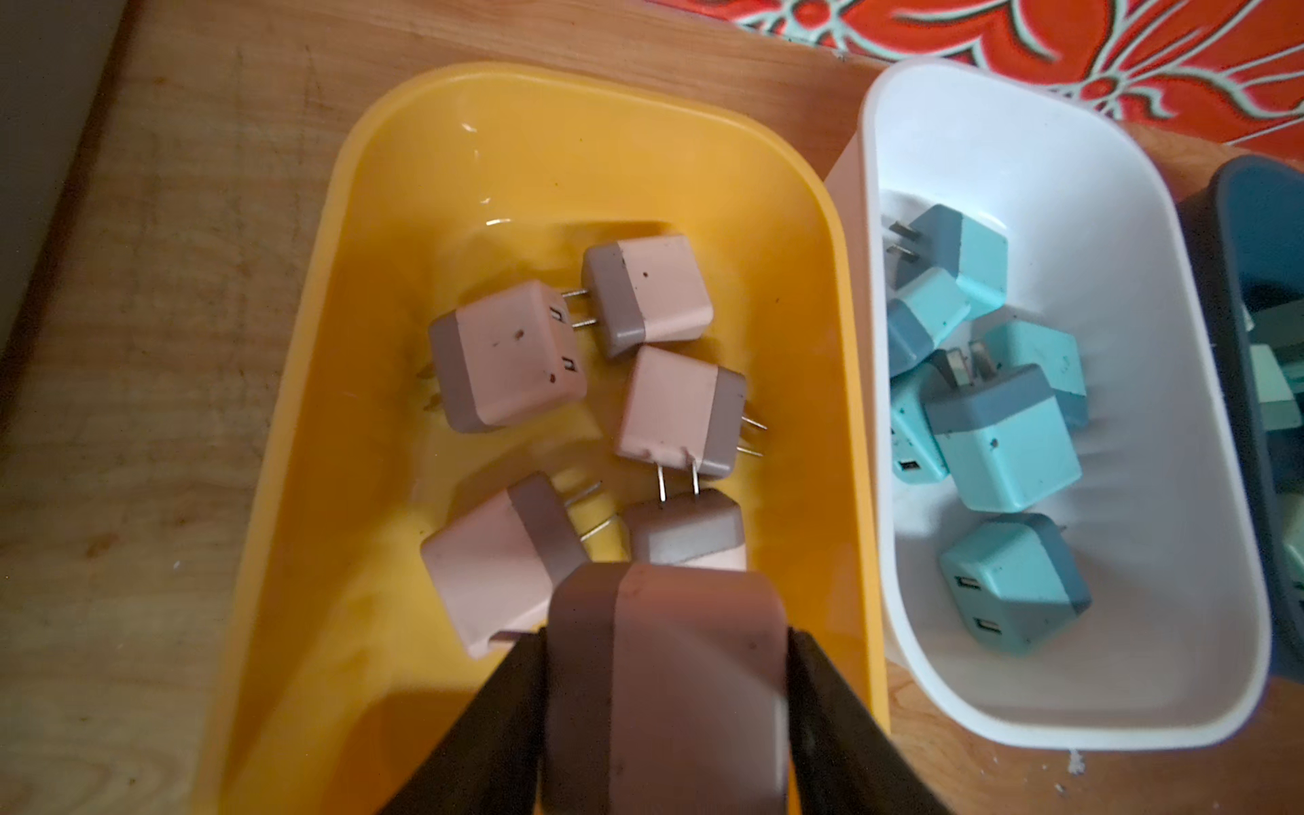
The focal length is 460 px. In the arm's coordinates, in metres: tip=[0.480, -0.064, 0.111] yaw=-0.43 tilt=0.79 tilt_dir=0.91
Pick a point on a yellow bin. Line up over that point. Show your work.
Yellow bin: pixel (438, 176)
Going straight down, the gripper lands at: (659, 652)
Offset right in the image ≈ -0.071 m
Offset up in the image ≈ 0.140 m
Image right, in the arm's axes = (cos(yaw), sin(yaw)) = (cos(-0.43), sin(-0.43)) = (0.909, -0.417)
Image up, in the arm's axes = (-sin(yaw), cos(yaw)) = (0.417, 0.909)
Move = offset right * image right + offset up * image up = -0.071 * (0.909, -0.417) + 0.140 * (0.417, 0.909) = (-0.006, 0.157) m
New position = tip + move = (0.480, -0.064) + (-0.006, 0.157) = (0.474, 0.093) m
Distance to move = sqrt((-0.006)^2 + 0.157^2) = 0.157 m
Lined up before the move (within 0.02 m)? 0.157 >= 0.02, so no
